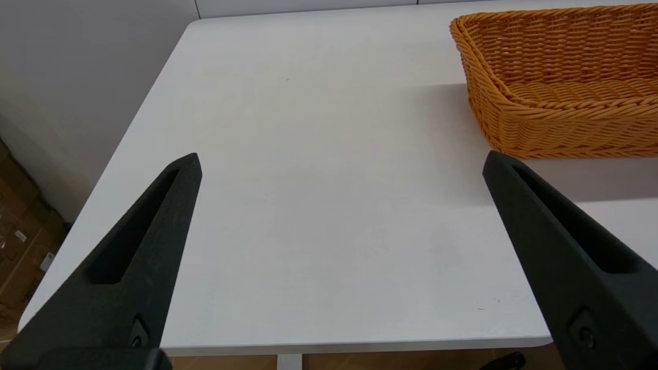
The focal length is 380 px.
**Question:** Find the depth of the point at (136, 306). Measure in cm. Leave out the unit.
**Answer:** 7.3

**Question:** I'd like the distance from the camera to the point at (457, 229). Measure in cm. Leave out the unit.
**Answer:** 33.9

**Question:** Distance of the point at (251, 124) from the lens? Measure in cm. Leave out the unit.
**Answer:** 45.0

**Question:** what is distance between the point at (457, 229) and the point at (553, 239)
Measure in cm. Leave out the unit.
**Answer:** 25.9

**Question:** What's the depth of the point at (265, 351) in this frame? Measure in cm. Leave out the unit.
**Answer:** 27.6

**Question:** Which has more distance from the camera: the point at (368, 308) or the point at (553, 239)?
**Answer:** point at (368, 308)

**Question:** i need the depth for the point at (61, 134)
Measure in cm. Leave out the unit.
**Answer:** 87.3

**Question:** Estimate the distance that separates the point at (265, 351) and the point at (136, 306). Measure in cm. Leave out the unit.
**Answer:** 22.5

